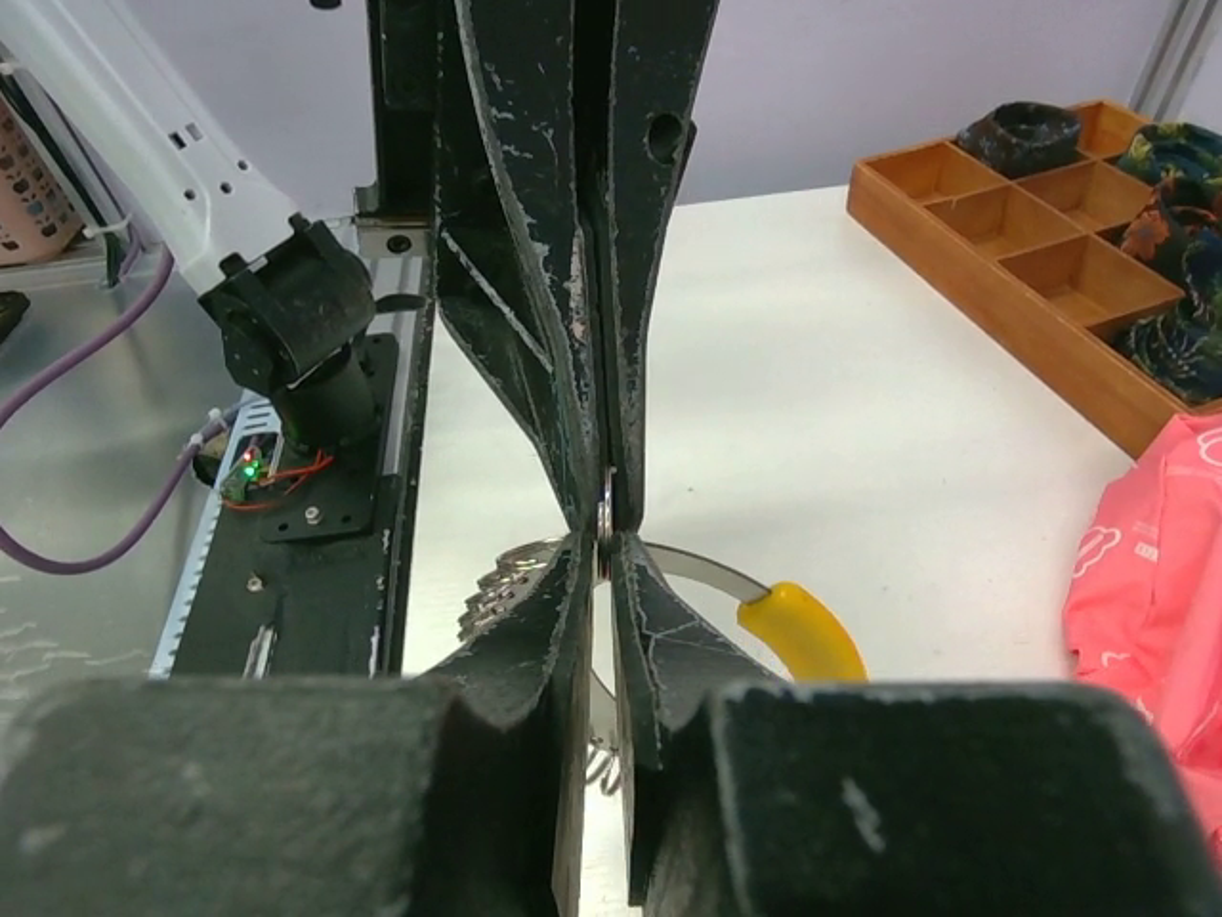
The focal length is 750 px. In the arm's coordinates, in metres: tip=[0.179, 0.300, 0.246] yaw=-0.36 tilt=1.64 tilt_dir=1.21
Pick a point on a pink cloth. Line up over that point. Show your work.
Pink cloth: at (1142, 606)
Going straight down, the gripper lands at: (601, 544)
Gap right in the image: about 0.242 m
Gap up in the image: about 0.098 m, after correcting for the viewing angle (in raw pixels, the point is below the landing spot)
Image right, in the arm's axes = (cos(yaw), sin(yaw)) = (cos(-0.36), sin(-0.36)) = (0.936, -0.352)
Image up, in the arm's axes = (-sin(yaw), cos(yaw)) = (0.352, 0.936)
Move = gap right * image right + gap up * image up = 0.242 * (0.936, -0.352) + 0.098 * (0.352, 0.936) = (0.261, 0.007) m
Goal = tip + move = (0.179, 0.300) + (0.261, 0.007) = (0.440, 0.307) m
Length of the move = sqrt(0.261^2 + 0.007^2) = 0.261 m
Lined up before the move (within 0.02 m)? 0.261 >= 0.02, so no
